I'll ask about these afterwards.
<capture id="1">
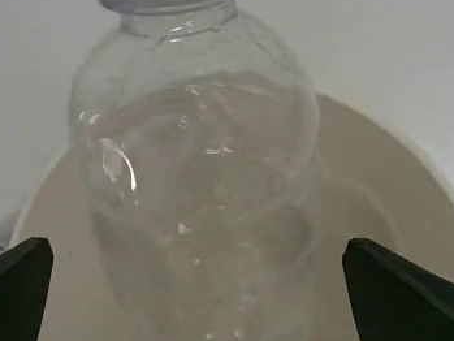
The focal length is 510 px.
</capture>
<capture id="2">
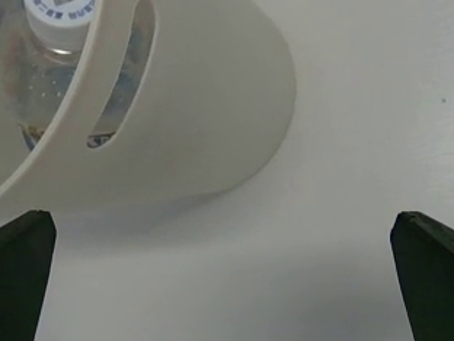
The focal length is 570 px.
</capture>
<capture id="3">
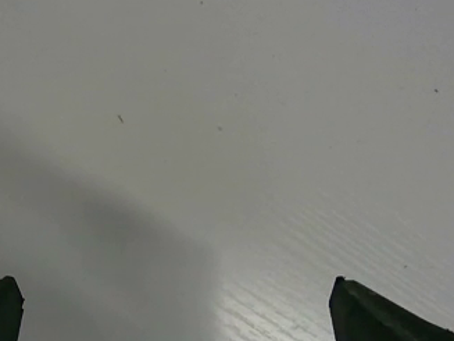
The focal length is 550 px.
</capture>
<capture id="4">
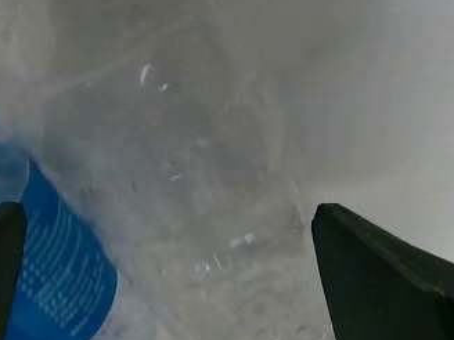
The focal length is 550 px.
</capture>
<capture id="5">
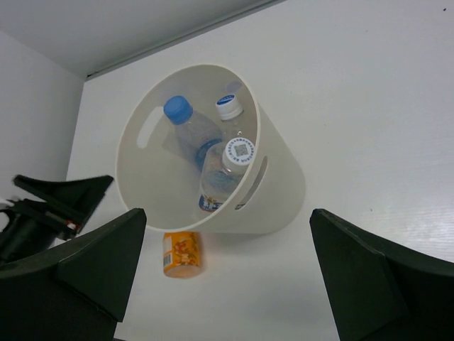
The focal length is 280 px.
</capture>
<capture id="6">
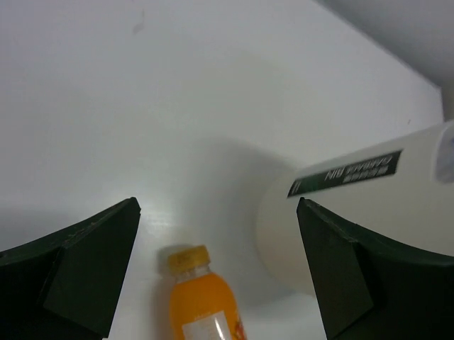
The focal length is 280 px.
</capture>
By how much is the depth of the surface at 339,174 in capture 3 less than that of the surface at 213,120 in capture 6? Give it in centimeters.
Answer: 8.8 centimetres
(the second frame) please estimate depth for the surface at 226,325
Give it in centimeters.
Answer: 42.6 centimetres
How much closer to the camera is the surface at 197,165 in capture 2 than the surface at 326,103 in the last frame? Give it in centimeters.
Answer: 14.7 centimetres
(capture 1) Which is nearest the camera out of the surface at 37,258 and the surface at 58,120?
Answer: the surface at 37,258
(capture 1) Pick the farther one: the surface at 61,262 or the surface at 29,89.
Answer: the surface at 29,89
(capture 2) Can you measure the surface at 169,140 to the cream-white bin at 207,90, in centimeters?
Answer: 3.1 centimetres
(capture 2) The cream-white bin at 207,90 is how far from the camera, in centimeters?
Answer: 27.8 centimetres
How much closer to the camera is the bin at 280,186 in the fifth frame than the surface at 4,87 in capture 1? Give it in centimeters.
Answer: 17.9 centimetres
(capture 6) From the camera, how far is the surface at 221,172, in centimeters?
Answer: 33.3 centimetres
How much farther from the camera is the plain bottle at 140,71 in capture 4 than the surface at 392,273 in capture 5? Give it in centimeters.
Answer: 9.1 centimetres
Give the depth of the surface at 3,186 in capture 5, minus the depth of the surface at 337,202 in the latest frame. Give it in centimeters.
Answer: 51.8 centimetres
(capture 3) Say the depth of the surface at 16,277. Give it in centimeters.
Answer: 21.7 centimetres
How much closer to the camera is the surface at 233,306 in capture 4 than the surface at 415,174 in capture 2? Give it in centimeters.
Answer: 11.5 centimetres
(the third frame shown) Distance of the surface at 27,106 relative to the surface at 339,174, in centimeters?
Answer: 14.1 centimetres
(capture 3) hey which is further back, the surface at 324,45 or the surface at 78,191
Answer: the surface at 324,45
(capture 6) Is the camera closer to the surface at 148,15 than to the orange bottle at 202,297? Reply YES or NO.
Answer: NO
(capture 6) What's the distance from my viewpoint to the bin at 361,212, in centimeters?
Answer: 21.3 centimetres
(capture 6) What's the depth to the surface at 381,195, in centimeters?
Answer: 20.3 centimetres
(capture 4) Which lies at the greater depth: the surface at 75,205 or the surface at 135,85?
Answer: the surface at 75,205
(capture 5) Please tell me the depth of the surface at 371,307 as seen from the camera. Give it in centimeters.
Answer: 8.6 centimetres
